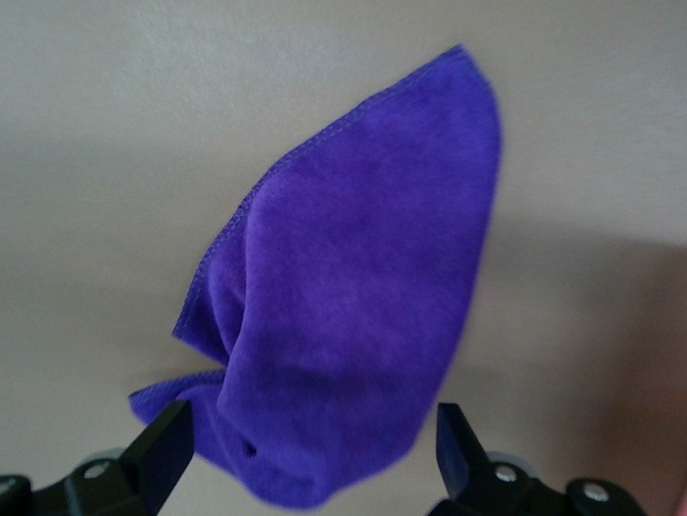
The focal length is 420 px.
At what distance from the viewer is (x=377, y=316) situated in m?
0.203

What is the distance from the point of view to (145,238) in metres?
0.221

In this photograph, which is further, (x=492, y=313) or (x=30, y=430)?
(x=30, y=430)

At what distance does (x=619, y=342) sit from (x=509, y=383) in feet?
0.194

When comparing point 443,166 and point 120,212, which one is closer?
point 443,166

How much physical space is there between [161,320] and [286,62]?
152mm

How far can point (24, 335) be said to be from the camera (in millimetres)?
243

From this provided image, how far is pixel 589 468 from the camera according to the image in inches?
9.17

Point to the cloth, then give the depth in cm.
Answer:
(355, 323), 20.2 cm

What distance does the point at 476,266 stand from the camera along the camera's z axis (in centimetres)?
20.7

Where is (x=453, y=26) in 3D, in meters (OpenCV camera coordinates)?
(0.047, -0.103, 0.182)

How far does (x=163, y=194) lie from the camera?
8.40 inches

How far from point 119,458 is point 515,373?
0.188 meters

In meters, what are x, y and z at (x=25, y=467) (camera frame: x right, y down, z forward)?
(-0.209, 0.135, 0.269)

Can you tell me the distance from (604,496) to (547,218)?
0.444 ft

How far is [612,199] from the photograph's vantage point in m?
0.194

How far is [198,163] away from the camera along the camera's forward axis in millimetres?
208

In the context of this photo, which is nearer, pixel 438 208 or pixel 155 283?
pixel 438 208
